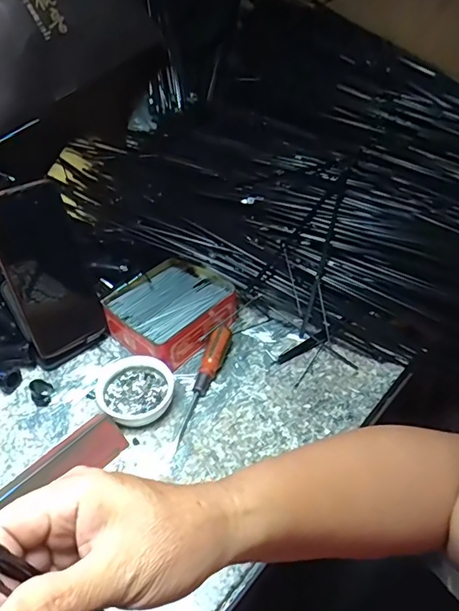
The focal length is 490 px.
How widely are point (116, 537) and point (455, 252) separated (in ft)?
1.474

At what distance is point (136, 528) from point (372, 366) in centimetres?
36.2

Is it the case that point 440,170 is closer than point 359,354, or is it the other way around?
point 359,354

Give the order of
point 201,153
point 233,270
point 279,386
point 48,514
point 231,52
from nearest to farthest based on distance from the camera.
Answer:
point 48,514 → point 279,386 → point 233,270 → point 201,153 → point 231,52

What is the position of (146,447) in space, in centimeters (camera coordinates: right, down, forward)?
(-7.7, 13.1, 45.2)

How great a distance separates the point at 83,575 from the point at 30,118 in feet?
1.808

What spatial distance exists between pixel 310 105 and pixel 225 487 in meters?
0.585

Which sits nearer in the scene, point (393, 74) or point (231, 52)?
point (393, 74)

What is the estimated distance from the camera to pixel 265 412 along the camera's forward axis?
18.89 inches

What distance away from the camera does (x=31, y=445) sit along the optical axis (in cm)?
45.6

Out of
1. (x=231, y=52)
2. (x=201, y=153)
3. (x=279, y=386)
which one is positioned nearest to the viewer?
(x=279, y=386)

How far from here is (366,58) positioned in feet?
2.212

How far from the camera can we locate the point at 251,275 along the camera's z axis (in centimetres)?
55.5

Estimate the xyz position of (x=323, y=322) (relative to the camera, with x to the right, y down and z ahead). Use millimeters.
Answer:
(104, 19, 537)

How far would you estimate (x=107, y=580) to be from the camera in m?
0.203

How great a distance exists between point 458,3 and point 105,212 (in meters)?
0.480

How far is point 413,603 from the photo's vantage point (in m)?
0.507

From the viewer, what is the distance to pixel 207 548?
0.751ft

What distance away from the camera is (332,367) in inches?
20.44

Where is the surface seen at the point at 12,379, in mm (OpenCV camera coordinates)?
(-221, 76, 497)

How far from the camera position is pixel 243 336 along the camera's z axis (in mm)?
557

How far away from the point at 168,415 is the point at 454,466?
260mm

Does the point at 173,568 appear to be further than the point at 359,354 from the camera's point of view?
No
